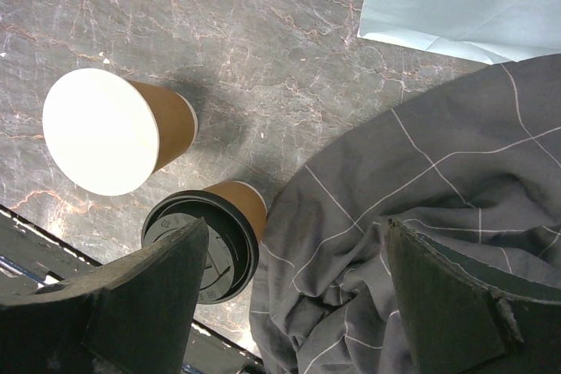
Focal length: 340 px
Q1. If the end effector travels 9 inches straight along where it's pointed, does it stop short of the unlidded paper cup at pixel [120, 124]?
Options: No | Yes
A1. No

Q2. Can you confirm the unlidded paper cup at pixel [120, 124] lies to the right of the end effector?
Options: No | Yes
A2. No

Q3. Please find the distance between the cloth at pixel [471, 164] and the gripper's fingertips.
Options: 3.8 inches | 1.8 inches | 15.7 inches | 7.7 inches
A3. 7.7 inches

